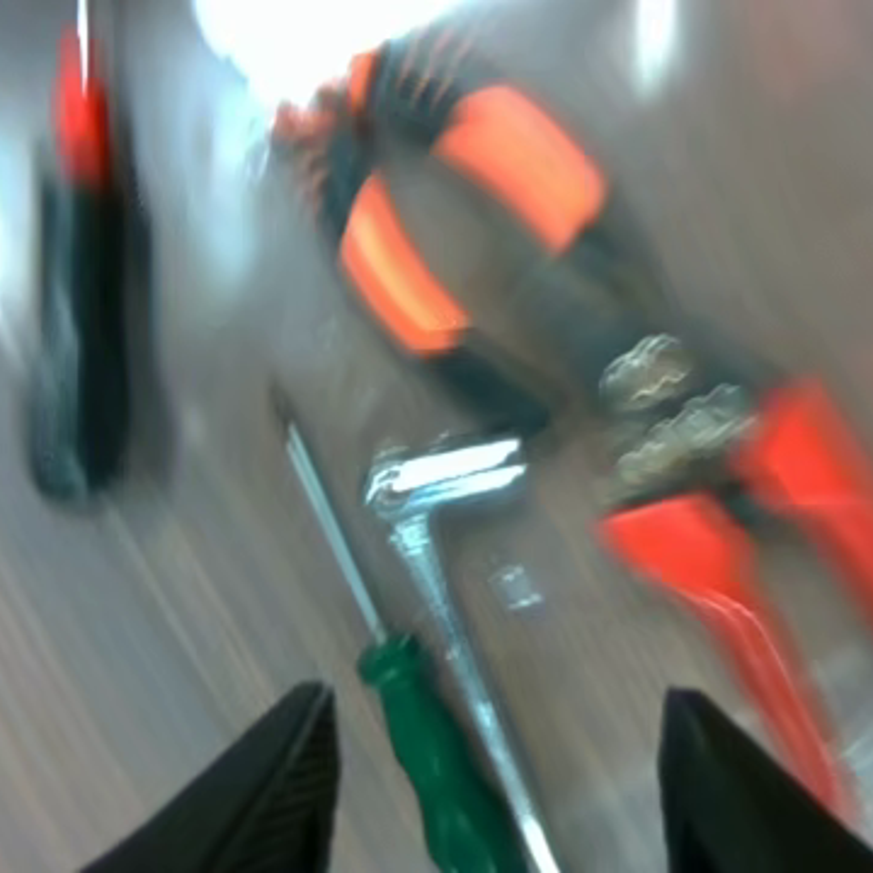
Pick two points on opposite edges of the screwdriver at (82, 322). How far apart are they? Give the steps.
True size ≈ 10.5 cm
Edge pixels: (74, 501), (95, 53)
Size in the image = √((95 - 74)² + (501 - 53)²) = 448 px
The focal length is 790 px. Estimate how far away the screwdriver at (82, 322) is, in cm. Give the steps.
Depth = focal length × true size / size in the image = 790 × 10.5 / 448 = 18.5 cm
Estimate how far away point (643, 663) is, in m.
0.19
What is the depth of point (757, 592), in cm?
17.0
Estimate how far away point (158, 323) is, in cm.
18.8
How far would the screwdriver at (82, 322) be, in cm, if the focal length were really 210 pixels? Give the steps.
Depth = focal length × true size / size in the image = 210 × 10.5 / 448 = 4.9 cm
